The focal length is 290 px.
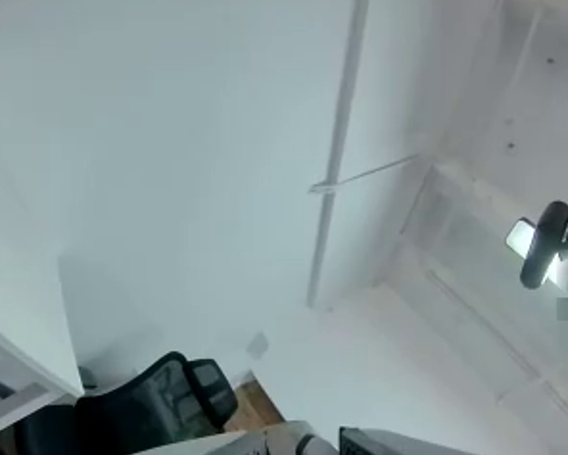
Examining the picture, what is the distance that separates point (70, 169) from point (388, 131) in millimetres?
1680

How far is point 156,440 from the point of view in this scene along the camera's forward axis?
44.51 inches

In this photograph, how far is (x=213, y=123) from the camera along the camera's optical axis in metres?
1.18

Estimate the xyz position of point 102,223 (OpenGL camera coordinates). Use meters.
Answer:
(-0.745, 0.037, -1.113)

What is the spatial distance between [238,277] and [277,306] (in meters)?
0.62

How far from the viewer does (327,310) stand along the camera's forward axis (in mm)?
2713

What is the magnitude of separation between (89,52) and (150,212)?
65.7cm

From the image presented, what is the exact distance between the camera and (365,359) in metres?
2.35

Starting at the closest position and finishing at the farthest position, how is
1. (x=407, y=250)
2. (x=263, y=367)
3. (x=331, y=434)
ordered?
(x=331, y=434), (x=263, y=367), (x=407, y=250)

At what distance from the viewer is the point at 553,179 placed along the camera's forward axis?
64.95 inches

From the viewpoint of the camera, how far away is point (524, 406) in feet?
5.76

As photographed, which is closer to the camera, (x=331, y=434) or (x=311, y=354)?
(x=331, y=434)

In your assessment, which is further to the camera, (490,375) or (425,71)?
(490,375)

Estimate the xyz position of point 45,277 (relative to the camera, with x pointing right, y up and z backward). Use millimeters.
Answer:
(-799, -132, -817)

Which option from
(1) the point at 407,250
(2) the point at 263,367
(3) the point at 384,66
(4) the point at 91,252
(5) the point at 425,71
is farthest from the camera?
(1) the point at 407,250

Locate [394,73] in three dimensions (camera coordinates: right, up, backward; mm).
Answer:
(590, 873, -1501)

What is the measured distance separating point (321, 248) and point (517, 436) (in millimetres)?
2508

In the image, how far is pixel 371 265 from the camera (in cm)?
271.1

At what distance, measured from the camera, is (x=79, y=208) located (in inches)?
40.22

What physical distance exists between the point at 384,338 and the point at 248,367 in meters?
1.31

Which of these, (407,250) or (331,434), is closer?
(331,434)

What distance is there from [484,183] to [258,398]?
8.655 feet

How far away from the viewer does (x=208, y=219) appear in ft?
4.70
